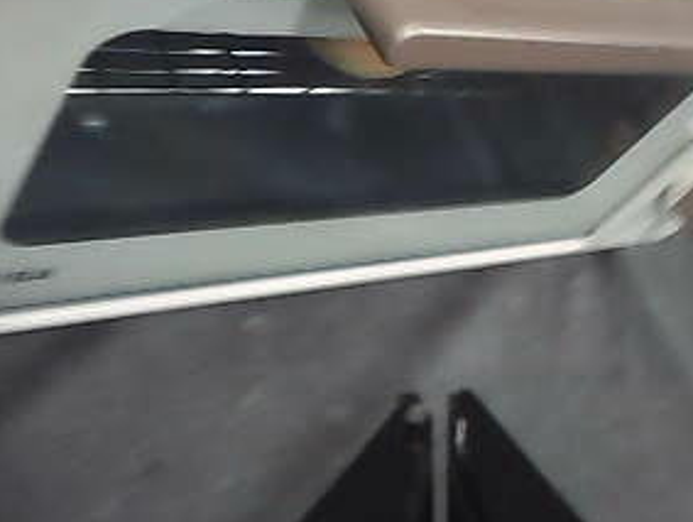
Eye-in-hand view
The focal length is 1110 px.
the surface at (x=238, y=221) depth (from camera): 33.9 cm.
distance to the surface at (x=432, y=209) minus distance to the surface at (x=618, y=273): -14.1 cm.
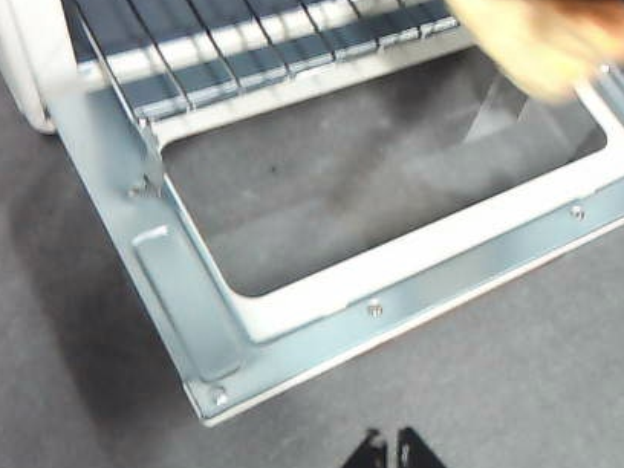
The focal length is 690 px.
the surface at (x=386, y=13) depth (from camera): 37.0 cm.
